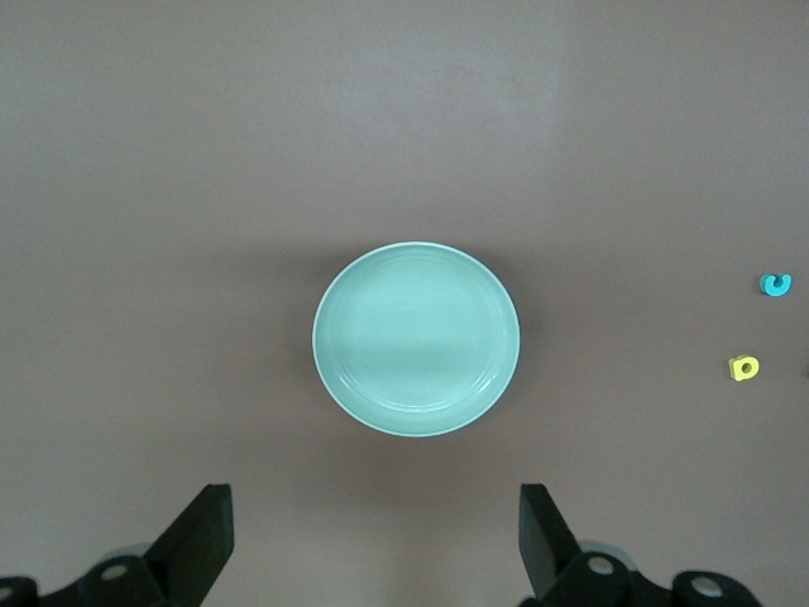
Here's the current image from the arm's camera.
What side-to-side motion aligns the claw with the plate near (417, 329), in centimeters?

right by 1.9cm

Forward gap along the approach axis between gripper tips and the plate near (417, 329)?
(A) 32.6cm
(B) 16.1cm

(A) 32.6cm

